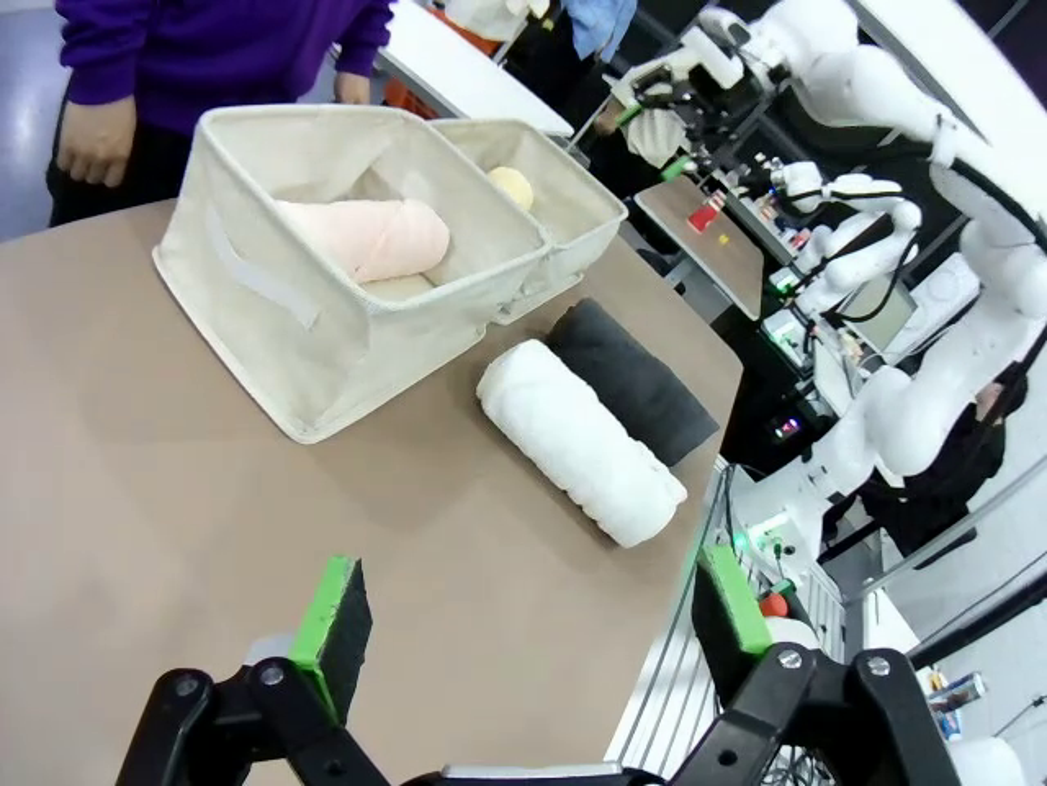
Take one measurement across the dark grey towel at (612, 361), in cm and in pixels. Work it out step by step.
Actual span ≈ 20.3 cm
Endpoints: (568, 313), (692, 448)
Span in pixels = √((692 − 568)² + (448 − 313)²) = 183 px
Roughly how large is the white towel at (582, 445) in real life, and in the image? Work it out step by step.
Actual span ≈ 20.6 cm
Endpoints: (496, 359), (663, 526)
Span in pixels = √((663 − 496)² + (526 − 359)²) = 236 px
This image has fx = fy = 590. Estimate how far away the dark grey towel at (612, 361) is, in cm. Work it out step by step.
Distance = focal length × actual span / span in pixels = 590 × 20.3 / 183 = 65.4 cm
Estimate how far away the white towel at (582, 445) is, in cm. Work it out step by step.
Distance = focal length × actual span / span in pixels = 590 × 20.6 / 236 = 51.5 cm
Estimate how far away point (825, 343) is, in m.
2.304
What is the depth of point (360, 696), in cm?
31.9
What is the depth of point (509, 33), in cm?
191.6
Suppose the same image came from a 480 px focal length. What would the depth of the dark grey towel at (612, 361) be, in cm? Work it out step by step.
Distance = focal length × actual span / span in pixels = 480 × 20.3 / 183 = 53.2 cm
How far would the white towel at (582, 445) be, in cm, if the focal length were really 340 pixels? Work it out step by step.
Distance = focal length × actual span / span in pixels = 340 × 20.6 / 236 = 29.7 cm
